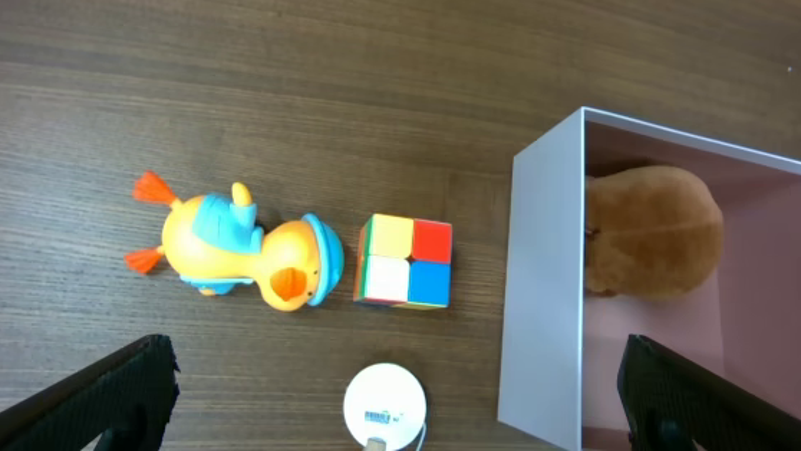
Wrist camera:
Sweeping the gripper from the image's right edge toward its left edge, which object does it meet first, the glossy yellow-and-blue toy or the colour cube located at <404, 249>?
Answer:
The colour cube.
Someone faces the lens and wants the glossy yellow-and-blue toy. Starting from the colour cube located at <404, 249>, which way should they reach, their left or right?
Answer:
Right.
